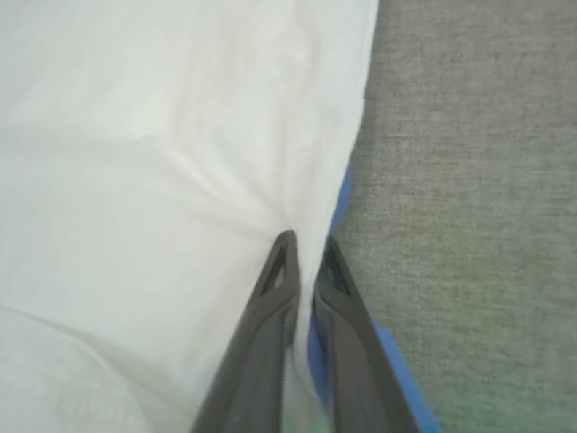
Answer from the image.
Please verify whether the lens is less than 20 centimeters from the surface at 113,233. Yes
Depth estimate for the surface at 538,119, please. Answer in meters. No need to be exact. 0.09 meters from the camera.
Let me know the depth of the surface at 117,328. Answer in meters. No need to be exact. Roughly 0.12 meters.
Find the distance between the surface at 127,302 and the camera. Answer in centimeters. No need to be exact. Looks like 12 centimeters.
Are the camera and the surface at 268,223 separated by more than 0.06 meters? Yes
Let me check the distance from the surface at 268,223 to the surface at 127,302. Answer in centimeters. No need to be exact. 6 centimeters or so.
